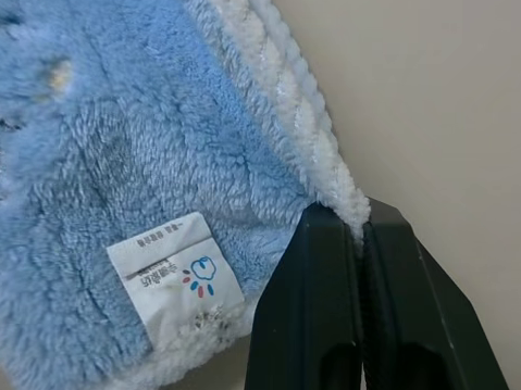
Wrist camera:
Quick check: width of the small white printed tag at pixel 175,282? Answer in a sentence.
The span of the small white printed tag at pixel 175,282 from edge to edge is 0.021 m.
